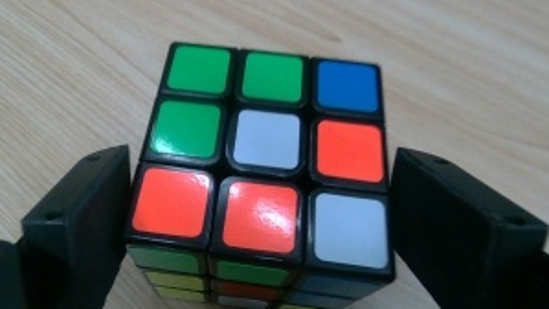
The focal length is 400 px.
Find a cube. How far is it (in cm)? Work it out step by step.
Location: (268, 164)
Edges: (140, 166), (384, 195)
Size in the image = sqrt((384 - 140)^2 + (195 - 166)^2) = 246 px
Physical size: about 4.8 cm
Depth = focal length * physical size / size in the image = 400 * 4.8 / 246 = 7.8 cm
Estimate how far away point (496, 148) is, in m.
0.155
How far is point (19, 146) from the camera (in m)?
0.155
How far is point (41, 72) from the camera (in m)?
0.173
